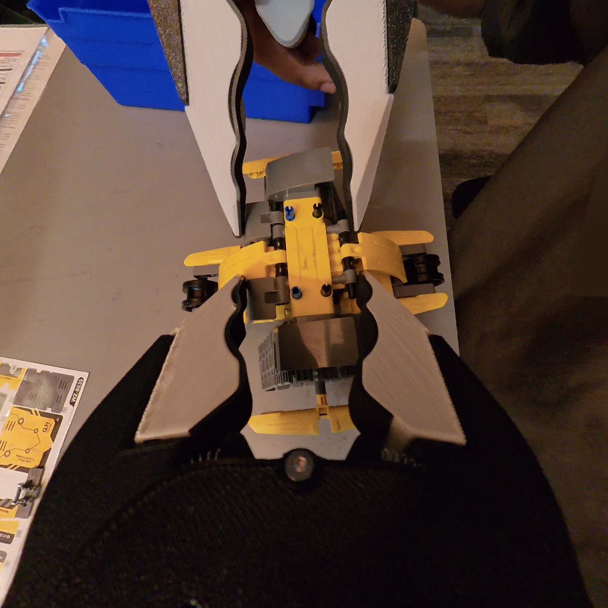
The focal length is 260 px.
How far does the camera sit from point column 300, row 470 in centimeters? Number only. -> 5.4
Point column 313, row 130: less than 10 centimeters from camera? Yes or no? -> No
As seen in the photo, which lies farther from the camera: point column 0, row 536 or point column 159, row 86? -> point column 159, row 86
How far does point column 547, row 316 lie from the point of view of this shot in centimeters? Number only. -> 17.8
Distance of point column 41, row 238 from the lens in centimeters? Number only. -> 29.8
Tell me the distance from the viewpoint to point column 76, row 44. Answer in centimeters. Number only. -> 27.5
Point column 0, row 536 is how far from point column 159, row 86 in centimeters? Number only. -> 47.9
